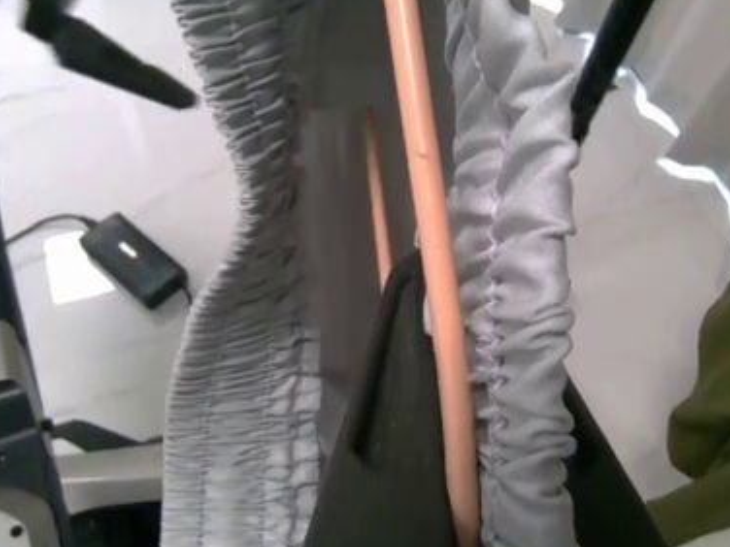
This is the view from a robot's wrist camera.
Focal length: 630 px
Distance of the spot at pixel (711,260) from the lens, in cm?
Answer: about 141.0 centimeters
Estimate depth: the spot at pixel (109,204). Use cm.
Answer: about 133.8 centimeters
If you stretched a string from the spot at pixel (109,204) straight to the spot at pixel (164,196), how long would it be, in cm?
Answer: about 11.0 centimeters
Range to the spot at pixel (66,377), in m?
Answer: about 1.130 meters
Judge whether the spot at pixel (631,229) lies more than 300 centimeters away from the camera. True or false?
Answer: false
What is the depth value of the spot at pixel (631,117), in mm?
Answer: about 1659 millimeters
